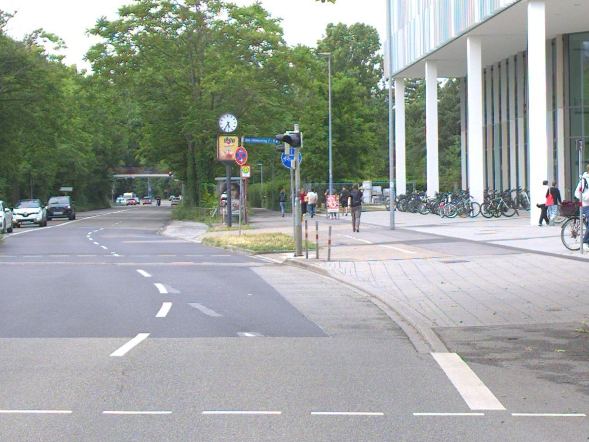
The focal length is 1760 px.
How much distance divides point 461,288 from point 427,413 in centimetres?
1528

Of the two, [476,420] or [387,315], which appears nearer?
[476,420]

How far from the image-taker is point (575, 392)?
44.8 ft

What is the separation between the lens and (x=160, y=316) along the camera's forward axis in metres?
22.3

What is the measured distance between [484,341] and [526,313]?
349 cm

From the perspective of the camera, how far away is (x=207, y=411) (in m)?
12.4

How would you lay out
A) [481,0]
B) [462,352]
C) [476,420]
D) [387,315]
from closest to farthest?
[476,420] → [462,352] → [387,315] → [481,0]

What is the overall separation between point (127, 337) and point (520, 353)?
4355 mm

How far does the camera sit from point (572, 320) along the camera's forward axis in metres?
20.0

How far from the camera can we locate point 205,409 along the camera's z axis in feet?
40.8

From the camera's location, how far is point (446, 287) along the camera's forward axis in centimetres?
2818

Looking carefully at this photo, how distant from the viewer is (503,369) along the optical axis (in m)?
15.4

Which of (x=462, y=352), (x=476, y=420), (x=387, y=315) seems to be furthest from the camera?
(x=387, y=315)

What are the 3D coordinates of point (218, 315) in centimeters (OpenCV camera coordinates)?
(-96, 118, 2230)

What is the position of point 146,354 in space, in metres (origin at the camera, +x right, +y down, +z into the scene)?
(-1.39, 1.24, 16.60)

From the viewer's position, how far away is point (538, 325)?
19.6 meters

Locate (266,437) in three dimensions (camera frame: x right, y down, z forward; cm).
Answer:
(-18, 134, 1099)

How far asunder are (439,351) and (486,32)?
6144cm

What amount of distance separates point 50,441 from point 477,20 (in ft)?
218

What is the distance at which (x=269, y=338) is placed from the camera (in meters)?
18.6

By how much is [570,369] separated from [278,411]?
397cm
